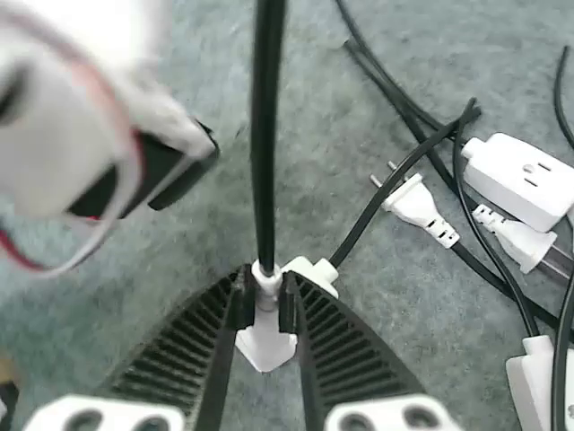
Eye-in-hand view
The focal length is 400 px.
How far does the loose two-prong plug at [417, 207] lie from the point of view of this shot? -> Around 20.6 centimeters.
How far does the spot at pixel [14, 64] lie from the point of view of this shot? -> Around 8.0 centimeters.
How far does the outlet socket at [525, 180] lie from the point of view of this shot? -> Around 20.0 centimeters.
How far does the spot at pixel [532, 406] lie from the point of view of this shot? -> Around 17.5 centimeters.
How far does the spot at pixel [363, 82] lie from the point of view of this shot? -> Around 24.3 centimeters.
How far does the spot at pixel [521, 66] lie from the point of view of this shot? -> Around 25.0 centimeters.
